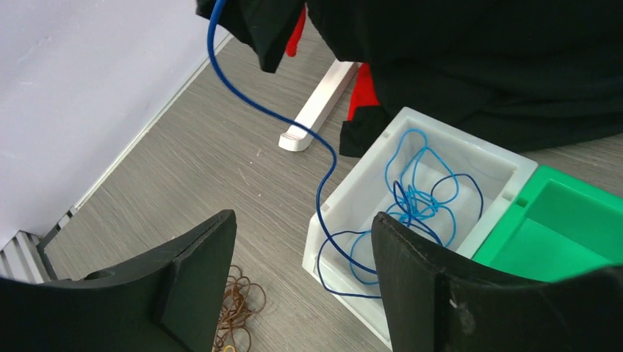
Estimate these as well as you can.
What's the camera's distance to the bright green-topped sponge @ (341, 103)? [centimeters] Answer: No bright green-topped sponge in view
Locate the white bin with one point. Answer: (507, 165)
